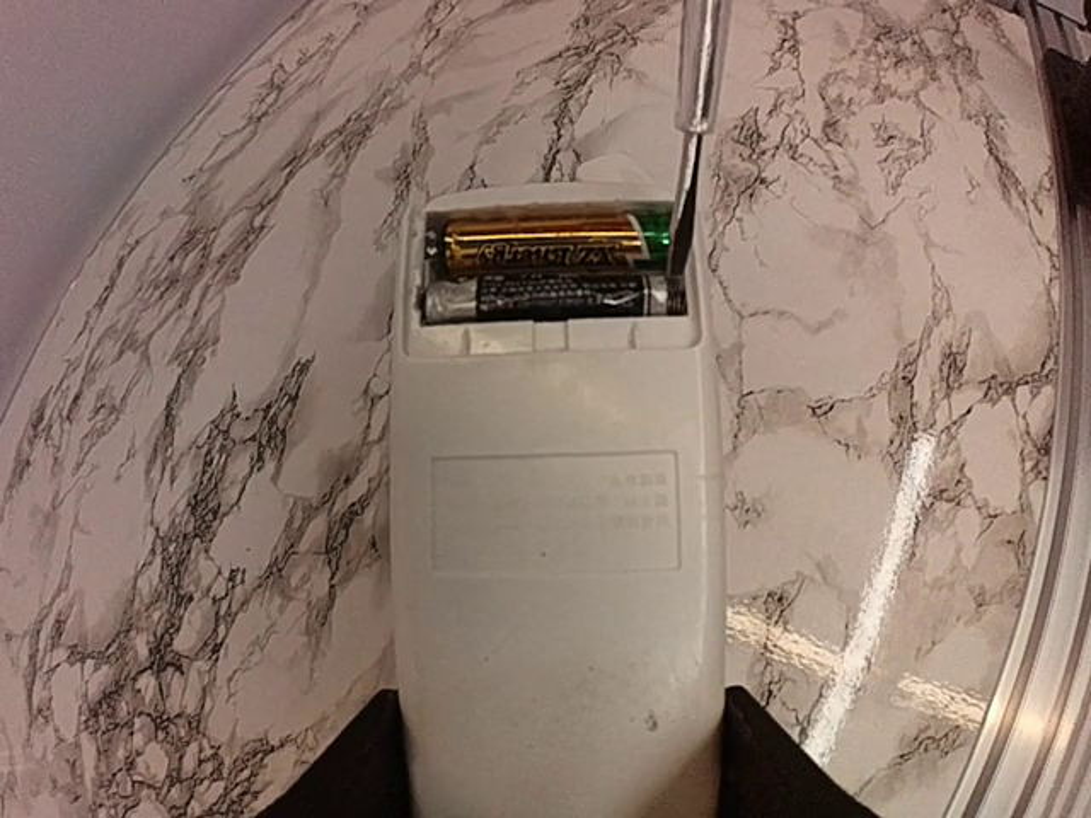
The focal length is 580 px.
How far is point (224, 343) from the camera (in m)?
0.316
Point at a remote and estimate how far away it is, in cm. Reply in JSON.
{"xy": [554, 546], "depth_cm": 8.5}
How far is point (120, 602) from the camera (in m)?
0.270
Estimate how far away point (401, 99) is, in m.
0.366
